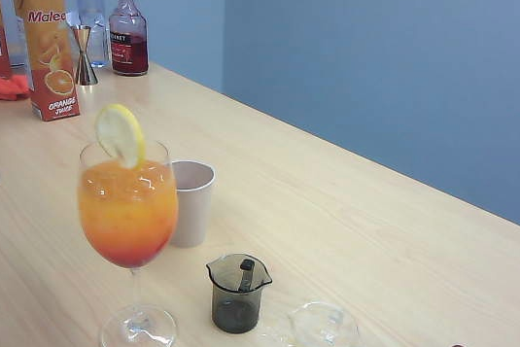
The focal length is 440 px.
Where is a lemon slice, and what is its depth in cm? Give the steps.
Position in the image: (118, 128)
Endpoints: (105, 149), (138, 122)
Span in the image = √((138 − 105)² + (149 − 122)²) = 43 px
True span ≈ 3.6 cm
Depth = focal length × true span ÷ span in the image = 440 × 3.6 ÷ 43 = 36.8 cm
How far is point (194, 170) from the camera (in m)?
0.571
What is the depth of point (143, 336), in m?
0.436
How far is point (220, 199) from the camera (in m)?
0.670
